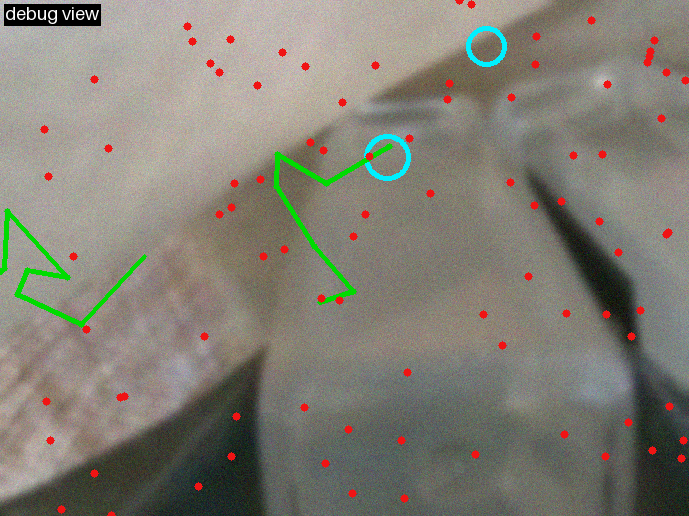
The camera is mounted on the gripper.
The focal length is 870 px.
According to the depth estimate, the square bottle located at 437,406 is 0.103 meters from the camera.
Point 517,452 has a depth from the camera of 0.104 meters.
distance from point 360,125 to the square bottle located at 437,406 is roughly 0.134 meters
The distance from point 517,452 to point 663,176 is 0.071 meters.
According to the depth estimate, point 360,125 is 0.226 meters from the camera.
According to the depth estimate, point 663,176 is 0.152 meters from the camera.
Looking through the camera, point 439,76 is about 0.238 meters away.
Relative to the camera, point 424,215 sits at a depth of 0.158 meters.
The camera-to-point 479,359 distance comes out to 0.105 meters.
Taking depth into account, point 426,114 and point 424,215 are 0.079 meters apart.
